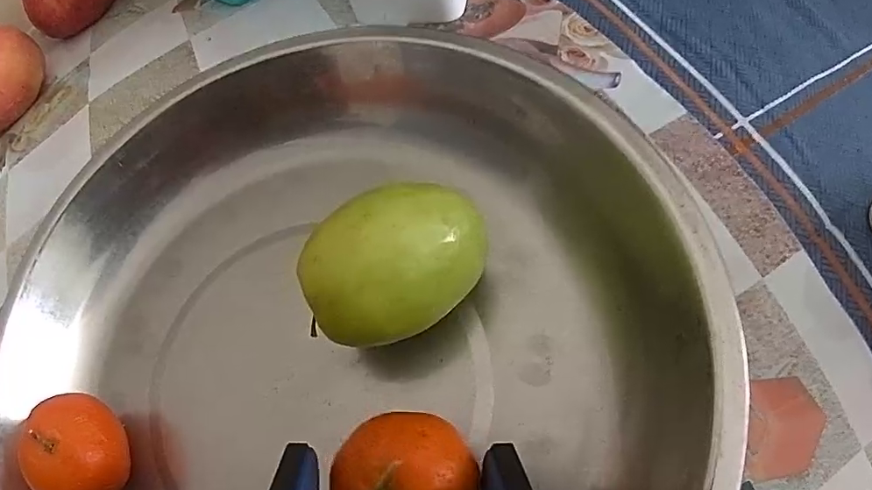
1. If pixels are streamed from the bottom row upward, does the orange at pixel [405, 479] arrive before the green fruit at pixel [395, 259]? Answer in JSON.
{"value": "yes"}
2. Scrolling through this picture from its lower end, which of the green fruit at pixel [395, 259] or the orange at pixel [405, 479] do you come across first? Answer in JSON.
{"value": "the orange"}
